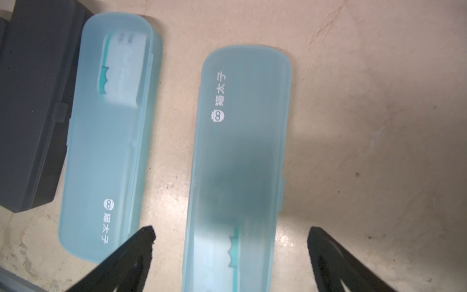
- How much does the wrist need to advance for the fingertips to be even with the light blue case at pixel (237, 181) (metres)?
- 0.046 metres.
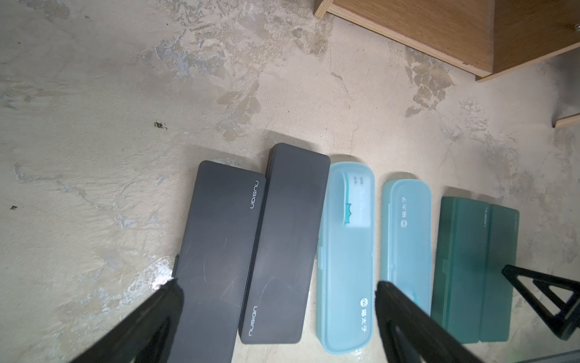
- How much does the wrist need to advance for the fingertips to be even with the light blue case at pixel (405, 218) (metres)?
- 0.158 metres.
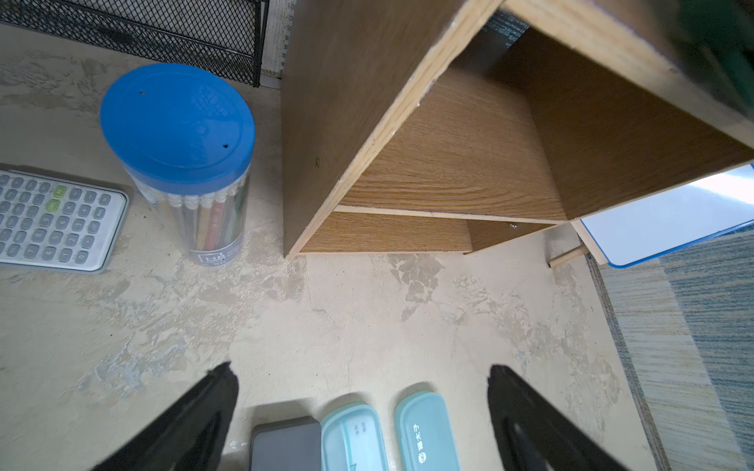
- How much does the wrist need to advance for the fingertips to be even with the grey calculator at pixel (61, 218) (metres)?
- 0.164 metres.
